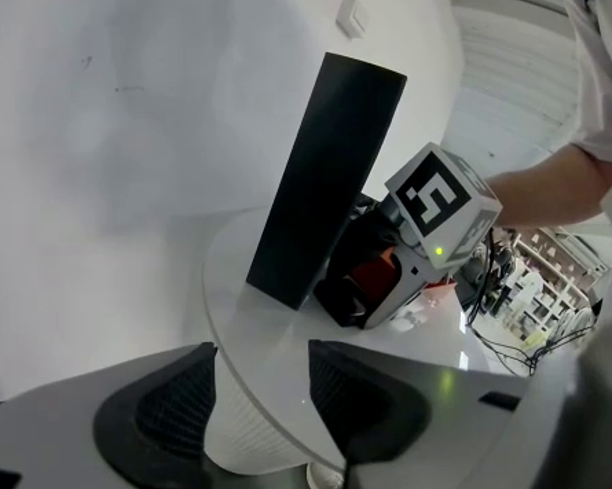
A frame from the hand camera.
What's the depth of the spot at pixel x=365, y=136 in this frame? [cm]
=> Looks like 15.3 cm.
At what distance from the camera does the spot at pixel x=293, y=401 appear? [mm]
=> The depth is 135 mm.
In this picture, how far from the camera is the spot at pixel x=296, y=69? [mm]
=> About 395 mm.
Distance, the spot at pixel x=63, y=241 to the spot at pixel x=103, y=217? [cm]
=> approx 9.2 cm
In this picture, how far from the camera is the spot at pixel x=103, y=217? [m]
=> Roughly 0.251 m from the viewpoint.
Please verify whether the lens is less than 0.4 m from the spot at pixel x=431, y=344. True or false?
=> true
